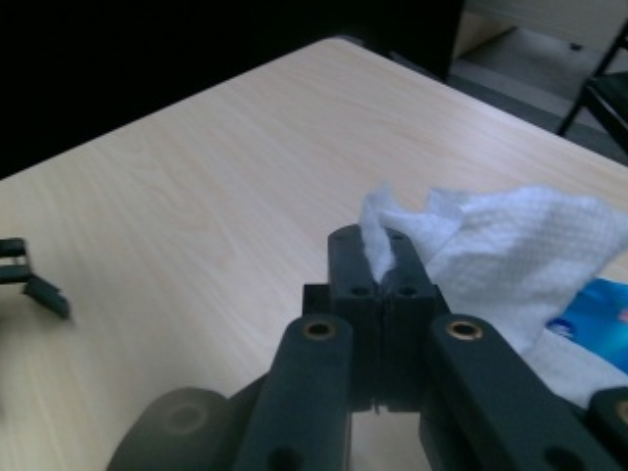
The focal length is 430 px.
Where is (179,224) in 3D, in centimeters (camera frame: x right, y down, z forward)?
(-12.9, -1.0, 41.5)

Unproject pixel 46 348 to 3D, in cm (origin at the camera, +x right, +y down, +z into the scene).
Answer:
(-21.0, 8.9, 34.0)

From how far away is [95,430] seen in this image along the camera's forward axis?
29.0 cm

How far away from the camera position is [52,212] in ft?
1.48

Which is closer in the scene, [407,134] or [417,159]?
[417,159]

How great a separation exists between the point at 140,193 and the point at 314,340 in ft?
1.42

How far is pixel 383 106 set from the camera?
1.677 ft

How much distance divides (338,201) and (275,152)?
0.360ft

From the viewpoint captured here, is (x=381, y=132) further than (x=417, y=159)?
Yes

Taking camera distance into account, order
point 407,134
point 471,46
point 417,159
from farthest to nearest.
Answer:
point 471,46, point 407,134, point 417,159

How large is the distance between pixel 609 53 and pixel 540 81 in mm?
747

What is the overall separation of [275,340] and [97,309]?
0.16m

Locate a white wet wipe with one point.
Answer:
(511, 258)

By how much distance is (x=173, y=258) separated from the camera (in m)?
0.39

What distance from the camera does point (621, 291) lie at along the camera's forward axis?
233mm

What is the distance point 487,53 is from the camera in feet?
6.07

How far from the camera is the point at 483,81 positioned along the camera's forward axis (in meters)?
1.72

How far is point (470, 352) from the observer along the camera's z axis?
2.49 inches
